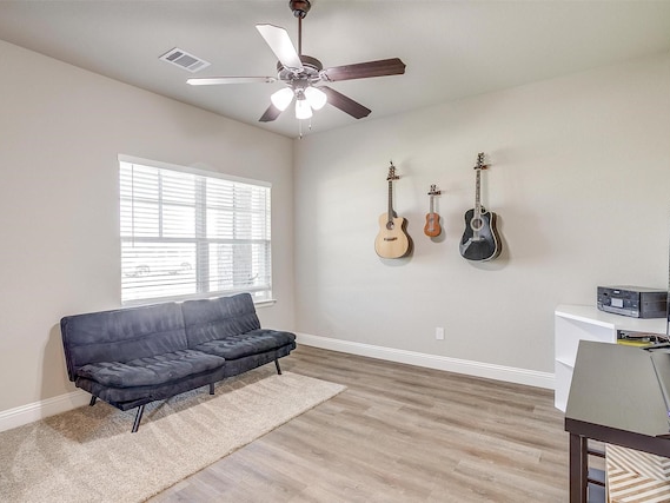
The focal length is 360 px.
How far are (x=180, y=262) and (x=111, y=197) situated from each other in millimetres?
863

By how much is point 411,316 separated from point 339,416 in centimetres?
155

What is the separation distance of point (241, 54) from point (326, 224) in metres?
2.27

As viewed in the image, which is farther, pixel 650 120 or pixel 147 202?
pixel 147 202

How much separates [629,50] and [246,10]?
2.78 m

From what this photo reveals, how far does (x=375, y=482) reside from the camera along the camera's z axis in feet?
6.40

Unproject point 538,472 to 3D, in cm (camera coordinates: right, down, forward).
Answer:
(113, 122, 197)

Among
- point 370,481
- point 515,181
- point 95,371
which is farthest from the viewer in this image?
point 515,181

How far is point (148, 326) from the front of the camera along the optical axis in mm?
3193

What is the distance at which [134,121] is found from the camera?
338 centimetres

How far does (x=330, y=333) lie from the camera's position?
4645 mm

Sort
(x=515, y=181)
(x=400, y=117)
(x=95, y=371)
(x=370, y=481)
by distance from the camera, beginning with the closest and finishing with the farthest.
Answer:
(x=370, y=481), (x=95, y=371), (x=515, y=181), (x=400, y=117)

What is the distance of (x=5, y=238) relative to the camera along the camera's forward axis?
2.68 metres

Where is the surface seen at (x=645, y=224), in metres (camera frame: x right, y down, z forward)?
(2.43, -0.21, 2.76)

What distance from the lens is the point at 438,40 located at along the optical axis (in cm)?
258

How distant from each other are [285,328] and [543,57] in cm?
399

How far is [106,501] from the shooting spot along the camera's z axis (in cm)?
184

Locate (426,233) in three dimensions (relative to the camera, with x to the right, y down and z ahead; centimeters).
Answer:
(96, -18, 376)

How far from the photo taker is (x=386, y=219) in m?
4.02

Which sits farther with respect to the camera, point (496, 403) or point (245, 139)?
point (245, 139)

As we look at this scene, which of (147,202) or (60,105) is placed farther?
(147,202)

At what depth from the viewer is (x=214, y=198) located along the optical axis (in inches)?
161

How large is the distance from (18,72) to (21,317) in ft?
5.90
